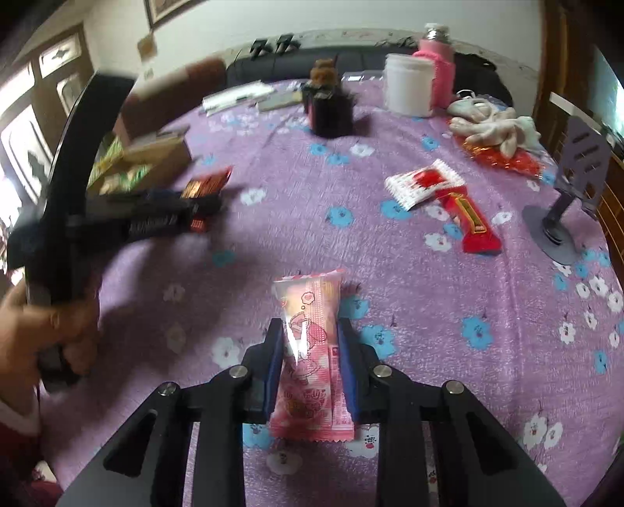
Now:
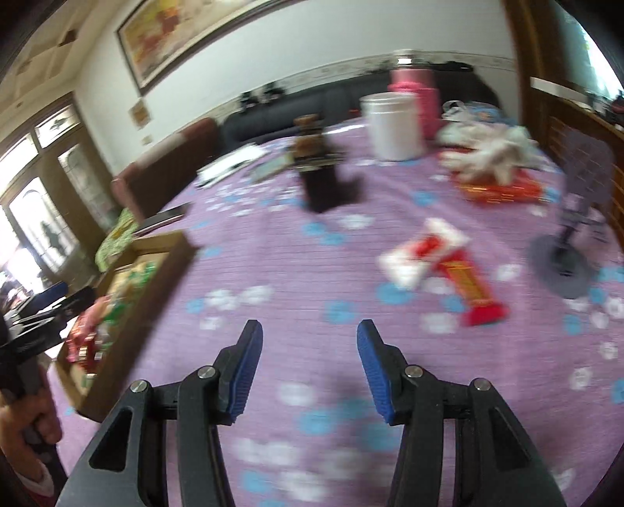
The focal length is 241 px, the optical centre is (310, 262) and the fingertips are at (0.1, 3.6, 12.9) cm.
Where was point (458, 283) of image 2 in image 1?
[457, 213]
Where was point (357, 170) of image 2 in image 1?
[368, 111]
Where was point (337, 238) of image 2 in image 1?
[342, 159]
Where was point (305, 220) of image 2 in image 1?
[310, 142]
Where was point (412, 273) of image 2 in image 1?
[414, 196]
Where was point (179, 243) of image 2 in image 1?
[173, 154]
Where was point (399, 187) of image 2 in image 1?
[408, 130]
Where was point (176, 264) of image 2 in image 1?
[169, 170]
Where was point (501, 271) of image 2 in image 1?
[497, 215]
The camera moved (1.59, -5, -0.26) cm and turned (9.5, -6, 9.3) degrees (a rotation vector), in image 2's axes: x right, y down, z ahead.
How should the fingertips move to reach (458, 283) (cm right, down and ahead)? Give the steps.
In image 1: (457, 213)
Lens distortion: too large to triangulate
Depth ≈ 15.5 cm
Right of the camera ≈ 11.1 cm
Down from the camera ≈ 1.6 cm
Offset = (right, down, depth) - fingertips = (11.1, 1.6, 15.5) - (0.1, 3.6, 12.9) = (11.0, -2.0, 2.6) cm
If I closed now, would that point be between the fingertips? no
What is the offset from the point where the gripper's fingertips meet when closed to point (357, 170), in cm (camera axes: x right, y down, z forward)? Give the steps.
In image 1: (368, 111)
Lens distortion: too large to triangulate
Depth ≈ 31.7 cm
Right of the camera ≈ 6.7 cm
Down from the camera ≈ -13.0 cm
Offset = (right, down, depth) - fingertips = (6.7, -13.0, 31.7) - (0.1, 3.6, 12.9) = (6.6, -16.6, 18.8) cm
If I closed now, would that point be between the fingertips? no
